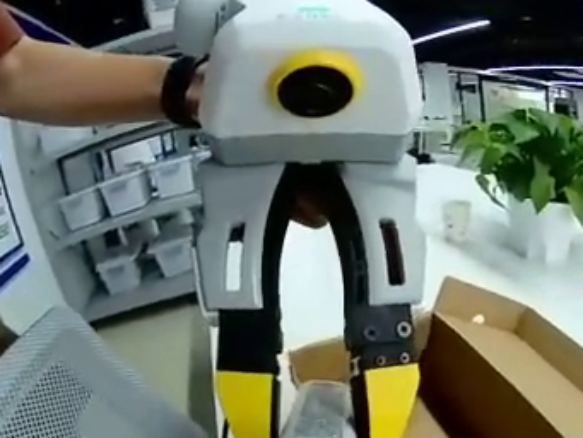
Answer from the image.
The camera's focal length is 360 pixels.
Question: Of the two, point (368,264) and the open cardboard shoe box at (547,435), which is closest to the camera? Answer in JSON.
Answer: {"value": "point (368,264)"}

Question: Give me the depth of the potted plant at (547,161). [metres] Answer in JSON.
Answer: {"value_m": 0.513}

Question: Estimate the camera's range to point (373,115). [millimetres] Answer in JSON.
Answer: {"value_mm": 116}

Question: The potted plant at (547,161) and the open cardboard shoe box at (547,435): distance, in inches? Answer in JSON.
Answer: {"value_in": 19.9}

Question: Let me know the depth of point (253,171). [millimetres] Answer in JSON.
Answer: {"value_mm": 146}

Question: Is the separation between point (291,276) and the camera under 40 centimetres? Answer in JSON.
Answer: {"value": false}

